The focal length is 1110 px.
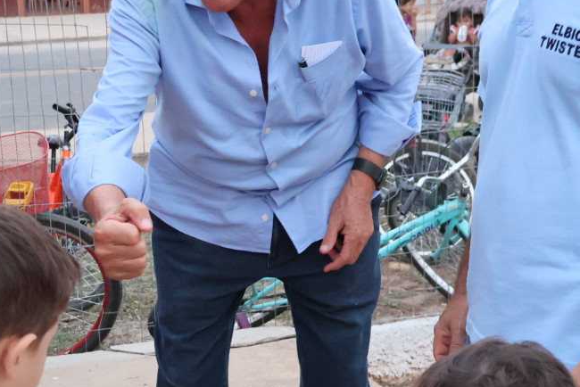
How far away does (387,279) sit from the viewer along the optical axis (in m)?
6.32

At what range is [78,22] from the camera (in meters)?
6.42

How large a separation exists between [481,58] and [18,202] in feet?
12.1

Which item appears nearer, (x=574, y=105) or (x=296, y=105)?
(x=574, y=105)

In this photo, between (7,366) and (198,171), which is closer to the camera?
(7,366)

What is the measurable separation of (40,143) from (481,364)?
427cm

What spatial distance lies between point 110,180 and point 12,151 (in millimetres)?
3417

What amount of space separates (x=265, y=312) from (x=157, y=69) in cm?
301

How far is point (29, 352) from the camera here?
172 centimetres

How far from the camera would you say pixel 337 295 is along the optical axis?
2658mm

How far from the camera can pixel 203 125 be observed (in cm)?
253

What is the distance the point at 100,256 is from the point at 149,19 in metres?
0.65

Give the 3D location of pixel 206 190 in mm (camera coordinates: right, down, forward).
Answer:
(-194, -8, 2581)

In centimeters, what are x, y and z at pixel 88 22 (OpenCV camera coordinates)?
(-120, -102, 658)

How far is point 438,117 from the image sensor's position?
7058mm

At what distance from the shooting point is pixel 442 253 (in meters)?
6.30

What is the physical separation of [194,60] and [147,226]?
0.55 metres

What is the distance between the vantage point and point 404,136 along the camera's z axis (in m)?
2.73

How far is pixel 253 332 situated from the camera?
16.0 ft

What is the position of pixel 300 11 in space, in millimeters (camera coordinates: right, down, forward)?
(23, -418, 2532)

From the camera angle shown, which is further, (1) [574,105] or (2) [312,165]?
(2) [312,165]
